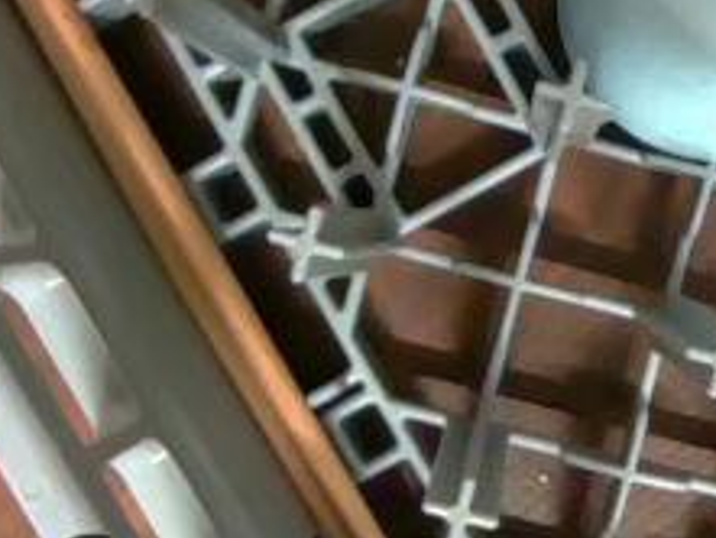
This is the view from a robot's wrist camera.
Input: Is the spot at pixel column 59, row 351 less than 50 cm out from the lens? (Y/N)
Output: Y.
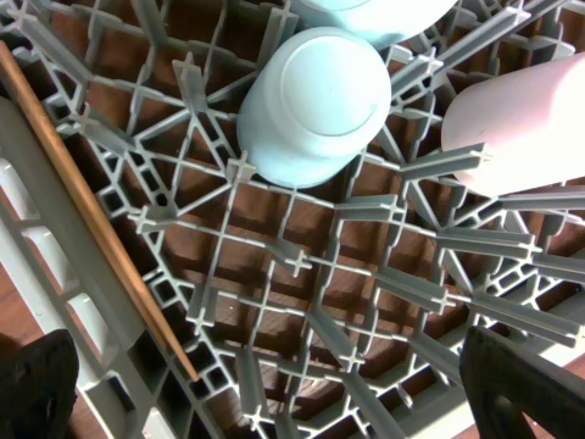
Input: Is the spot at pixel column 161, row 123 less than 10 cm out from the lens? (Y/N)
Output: N.
